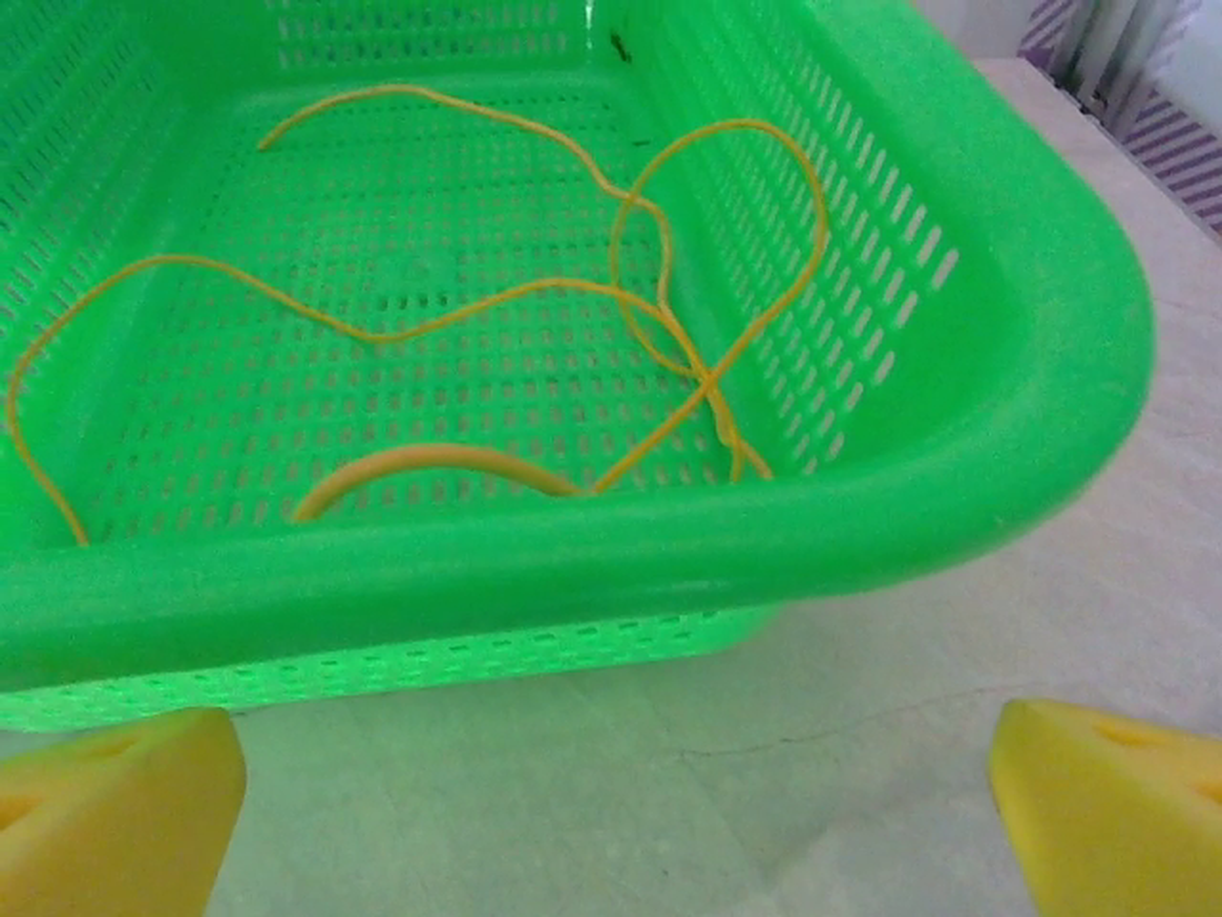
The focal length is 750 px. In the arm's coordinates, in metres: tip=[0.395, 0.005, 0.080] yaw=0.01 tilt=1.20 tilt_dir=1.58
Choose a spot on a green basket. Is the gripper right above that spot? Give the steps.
Green basket: pixel (955, 478)
Where the gripper would land: (613, 885)
Offset right in the picture ≈ 0.039 m
Offset up in the picture ≈ 0.022 m
Picture right, in the arm's axes = (cos(yaw), sin(yaw)) = (cos(0.01), sin(0.01)) = (1.000, 0.010)
Picture up, in the arm's axes = (-sin(yaw), cos(yaw)) = (-0.010, 1.000)
Move = offset right × picture right + offset up × picture up = 0.039 × (1.000, 0.010) + 0.022 × (-0.010, 1.000) = (0.039, 0.022) m
Target = tip + move = (0.395, 0.005) + (0.039, 0.022) = (0.434, 0.027) m
Length of the move = √(0.039² + 0.022²) = 0.045 m
Lined up (within 0.02 m)? 0.045 ≥ 0.02, so no
